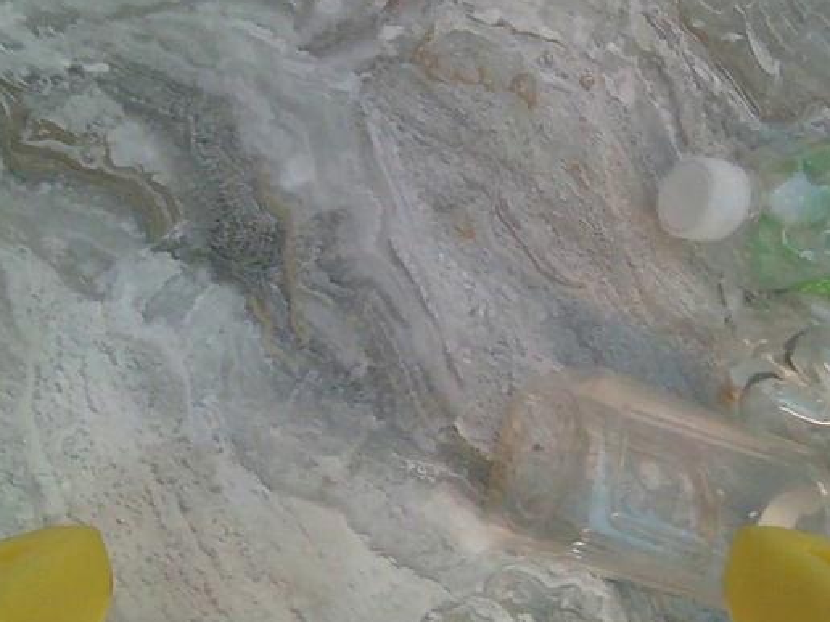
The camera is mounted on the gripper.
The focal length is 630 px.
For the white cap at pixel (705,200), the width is 0.034 m.
